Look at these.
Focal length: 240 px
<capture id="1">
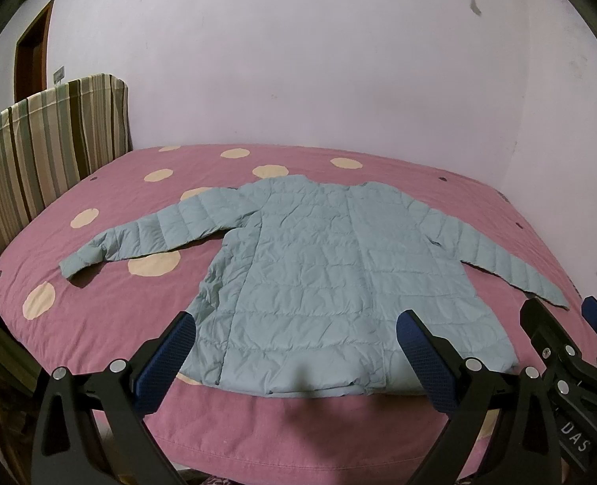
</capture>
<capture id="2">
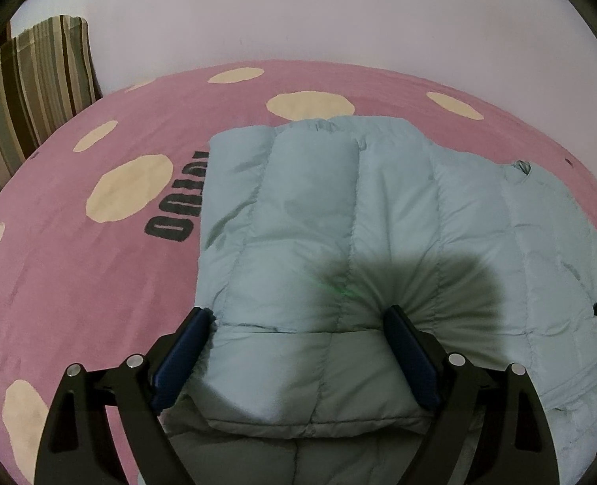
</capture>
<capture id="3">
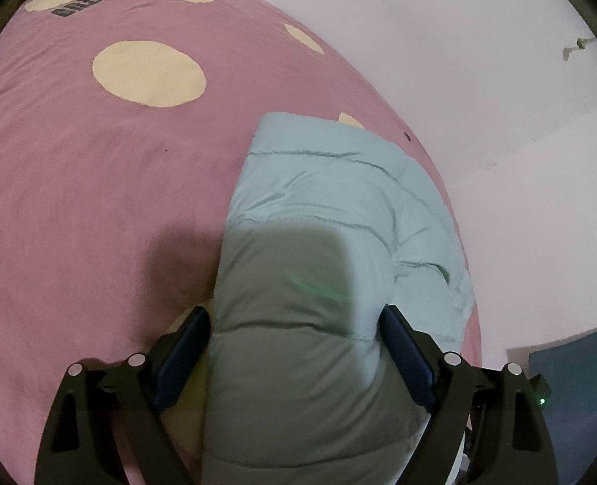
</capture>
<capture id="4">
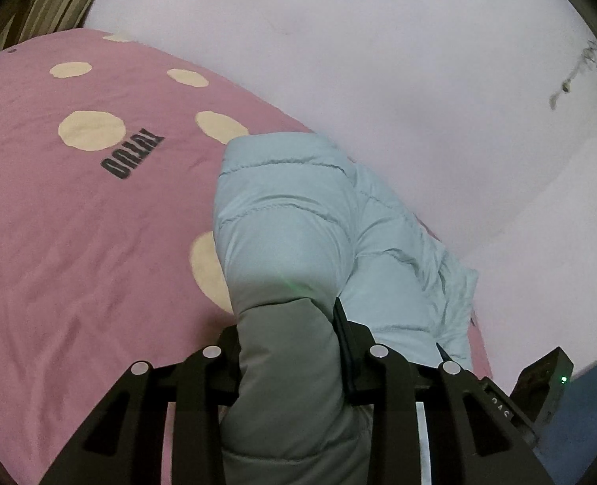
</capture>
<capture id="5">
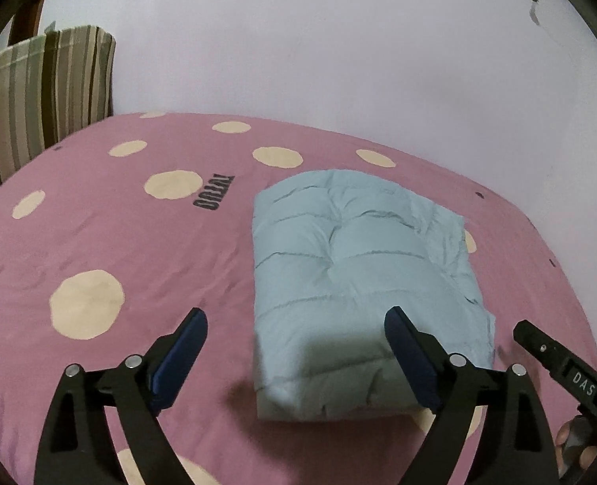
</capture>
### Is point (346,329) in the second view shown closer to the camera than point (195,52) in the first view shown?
yes

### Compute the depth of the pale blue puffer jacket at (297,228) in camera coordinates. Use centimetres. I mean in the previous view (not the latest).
about 11.4 centimeters

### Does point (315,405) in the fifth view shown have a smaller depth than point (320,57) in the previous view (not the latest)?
yes

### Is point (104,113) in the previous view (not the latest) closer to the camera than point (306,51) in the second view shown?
yes

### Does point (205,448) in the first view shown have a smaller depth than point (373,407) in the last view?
no

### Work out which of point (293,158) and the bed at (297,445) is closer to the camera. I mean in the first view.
the bed at (297,445)

